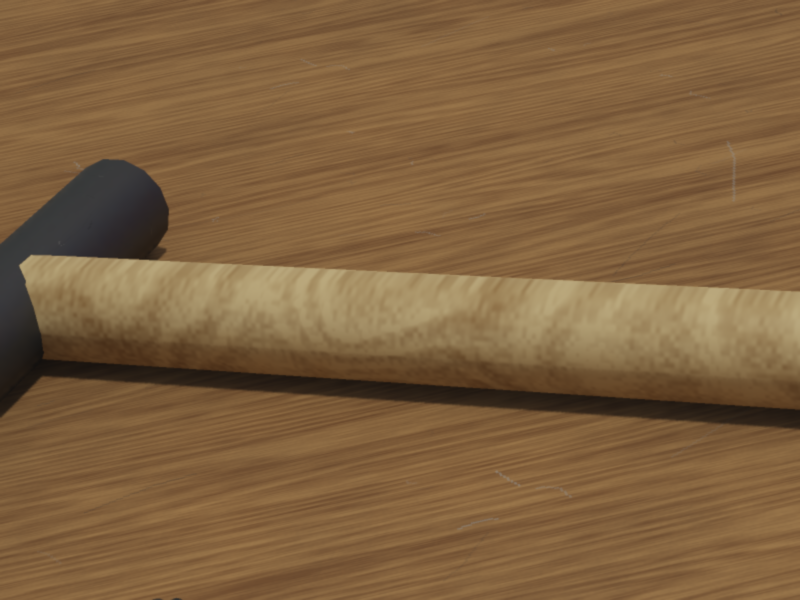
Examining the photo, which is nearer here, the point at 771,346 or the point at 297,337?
the point at 771,346

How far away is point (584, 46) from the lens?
0.739 metres

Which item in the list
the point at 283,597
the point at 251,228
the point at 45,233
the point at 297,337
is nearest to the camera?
the point at 283,597

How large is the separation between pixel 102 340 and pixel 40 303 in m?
0.018

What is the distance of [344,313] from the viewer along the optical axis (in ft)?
1.827

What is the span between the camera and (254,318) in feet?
1.854

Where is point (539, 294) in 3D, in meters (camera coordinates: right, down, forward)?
(0.030, -0.001, 0.543)

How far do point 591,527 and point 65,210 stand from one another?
17.8cm

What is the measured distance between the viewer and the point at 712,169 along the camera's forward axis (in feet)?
2.129

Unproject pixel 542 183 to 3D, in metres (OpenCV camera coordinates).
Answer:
(0.037, -0.030, 0.656)

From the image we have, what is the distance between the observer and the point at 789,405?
0.526 meters

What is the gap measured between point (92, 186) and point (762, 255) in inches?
6.52

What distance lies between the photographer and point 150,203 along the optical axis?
63.6 centimetres

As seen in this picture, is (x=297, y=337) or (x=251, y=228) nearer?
(x=297, y=337)

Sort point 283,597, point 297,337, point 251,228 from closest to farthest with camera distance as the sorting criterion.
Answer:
point 283,597
point 297,337
point 251,228

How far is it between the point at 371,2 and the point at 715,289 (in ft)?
0.957

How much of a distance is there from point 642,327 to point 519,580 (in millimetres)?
69

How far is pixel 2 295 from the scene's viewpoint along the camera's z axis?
583mm

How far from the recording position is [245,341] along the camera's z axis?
567mm

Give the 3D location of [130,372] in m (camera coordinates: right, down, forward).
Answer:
(-0.063, 0.017, 0.593)

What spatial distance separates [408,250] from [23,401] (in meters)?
0.106

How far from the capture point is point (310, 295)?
562 mm
